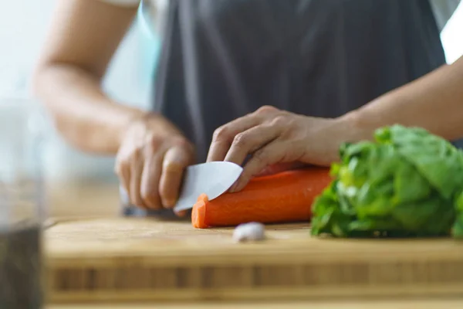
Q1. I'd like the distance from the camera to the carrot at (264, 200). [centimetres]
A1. 99.8 centimetres

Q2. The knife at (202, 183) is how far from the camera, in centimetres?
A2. 102.1 centimetres

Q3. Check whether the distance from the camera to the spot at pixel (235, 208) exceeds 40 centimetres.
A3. Yep

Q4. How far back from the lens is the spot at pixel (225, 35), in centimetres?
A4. 121.7 centimetres

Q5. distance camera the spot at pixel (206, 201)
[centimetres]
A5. 98.6 centimetres

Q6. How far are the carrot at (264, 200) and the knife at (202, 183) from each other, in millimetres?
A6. 69 millimetres

